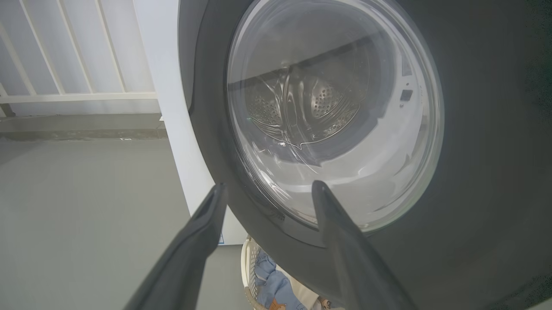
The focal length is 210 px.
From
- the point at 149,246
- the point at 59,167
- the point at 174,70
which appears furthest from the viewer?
the point at 59,167

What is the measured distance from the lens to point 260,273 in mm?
529

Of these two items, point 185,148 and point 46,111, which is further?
point 46,111

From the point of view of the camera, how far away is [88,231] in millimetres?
682

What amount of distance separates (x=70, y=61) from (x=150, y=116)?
1.470 ft

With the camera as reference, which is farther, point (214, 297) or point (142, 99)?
point (142, 99)

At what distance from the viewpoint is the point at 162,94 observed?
40.2cm

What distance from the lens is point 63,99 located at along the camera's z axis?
114.2 centimetres

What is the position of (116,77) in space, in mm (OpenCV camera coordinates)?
(-823, -377, 1118)

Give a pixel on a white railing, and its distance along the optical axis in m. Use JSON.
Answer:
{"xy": [64, 95], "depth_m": 1.123}

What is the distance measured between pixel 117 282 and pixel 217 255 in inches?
10.19

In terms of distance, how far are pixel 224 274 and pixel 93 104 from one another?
1.29m

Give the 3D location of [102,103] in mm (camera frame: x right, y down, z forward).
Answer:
(-1003, -266, 1249)

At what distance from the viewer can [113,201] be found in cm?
80.4

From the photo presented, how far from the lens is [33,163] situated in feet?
3.29

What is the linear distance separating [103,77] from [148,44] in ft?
3.44

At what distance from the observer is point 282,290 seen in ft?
1.58

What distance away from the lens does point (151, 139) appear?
1.22 meters
